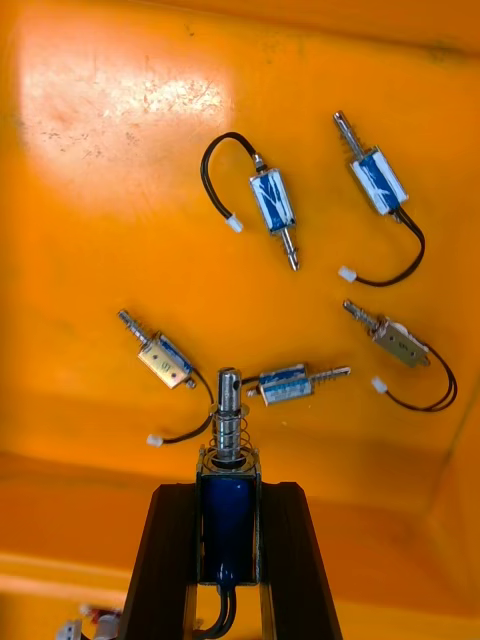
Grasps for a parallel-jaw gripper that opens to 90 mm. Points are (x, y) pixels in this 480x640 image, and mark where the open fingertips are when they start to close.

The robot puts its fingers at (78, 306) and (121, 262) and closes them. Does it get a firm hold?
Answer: No

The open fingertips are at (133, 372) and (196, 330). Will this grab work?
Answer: Yes

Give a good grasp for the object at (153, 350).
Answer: [[135, 364], [181, 327]]

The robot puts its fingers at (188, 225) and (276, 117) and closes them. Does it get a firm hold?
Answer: Yes

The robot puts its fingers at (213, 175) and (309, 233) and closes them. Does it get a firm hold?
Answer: No

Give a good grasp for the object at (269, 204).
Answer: [[225, 246], [301, 160]]

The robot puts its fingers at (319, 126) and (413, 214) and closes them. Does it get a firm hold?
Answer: No

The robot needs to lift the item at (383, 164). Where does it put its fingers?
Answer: [[343, 208], [411, 165]]

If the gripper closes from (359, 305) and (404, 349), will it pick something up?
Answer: No

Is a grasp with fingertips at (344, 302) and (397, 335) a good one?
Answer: No

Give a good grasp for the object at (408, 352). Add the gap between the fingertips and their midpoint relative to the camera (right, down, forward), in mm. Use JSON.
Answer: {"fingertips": [[362, 353], [408, 303]], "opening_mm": 38, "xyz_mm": [86, 10, 220]}

